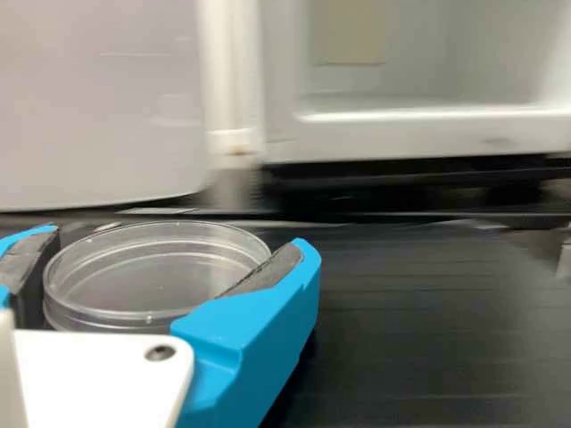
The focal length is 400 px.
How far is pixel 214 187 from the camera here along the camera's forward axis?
0.365 metres

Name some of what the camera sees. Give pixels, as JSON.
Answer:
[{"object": "petri dish", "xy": [155, 273]}]

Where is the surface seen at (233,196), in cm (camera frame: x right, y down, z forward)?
(-4.5, -1.5, 34.6)

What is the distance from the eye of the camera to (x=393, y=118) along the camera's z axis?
0.304 metres

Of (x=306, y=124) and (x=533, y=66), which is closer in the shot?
(x=306, y=124)

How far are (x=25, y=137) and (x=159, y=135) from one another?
95 mm

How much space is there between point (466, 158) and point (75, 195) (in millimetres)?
316

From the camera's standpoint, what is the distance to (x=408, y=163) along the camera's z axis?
32.2 centimetres

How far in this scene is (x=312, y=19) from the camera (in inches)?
20.01

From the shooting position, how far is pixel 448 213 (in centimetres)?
29.8

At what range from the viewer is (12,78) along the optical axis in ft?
0.911

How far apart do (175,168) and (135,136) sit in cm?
3.8

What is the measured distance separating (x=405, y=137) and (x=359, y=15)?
0.277 meters

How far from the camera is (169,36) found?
0.281m

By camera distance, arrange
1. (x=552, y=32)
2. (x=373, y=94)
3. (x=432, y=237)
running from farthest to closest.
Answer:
(x=373, y=94) → (x=552, y=32) → (x=432, y=237)

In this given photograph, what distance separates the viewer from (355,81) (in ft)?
1.805

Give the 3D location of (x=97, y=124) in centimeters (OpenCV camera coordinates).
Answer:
(-14.0, -6.6, 30.1)

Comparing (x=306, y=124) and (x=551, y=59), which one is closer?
(x=306, y=124)
